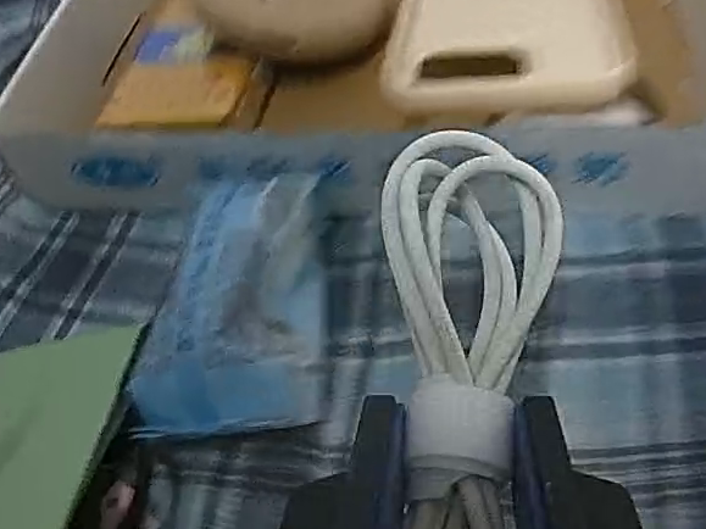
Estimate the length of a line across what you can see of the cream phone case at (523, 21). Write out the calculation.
Real size ≈ 8.2 cm
Edges: (394, 21), (629, 21)
Size in pixels = 629 − 394 = 235 px
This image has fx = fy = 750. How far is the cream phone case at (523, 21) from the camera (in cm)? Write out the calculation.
Distance = focal length × real size ÷ size in pixels = 750 × 8.2 ÷ 235 = 26.2 cm
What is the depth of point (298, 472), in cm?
16.7
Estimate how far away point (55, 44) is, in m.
0.246
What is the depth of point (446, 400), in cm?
11.5
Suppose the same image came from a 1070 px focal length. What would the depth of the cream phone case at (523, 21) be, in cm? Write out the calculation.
Distance = focal length × real size ÷ size in pixels = 1070 × 8.2 ÷ 235 = 37.3 cm
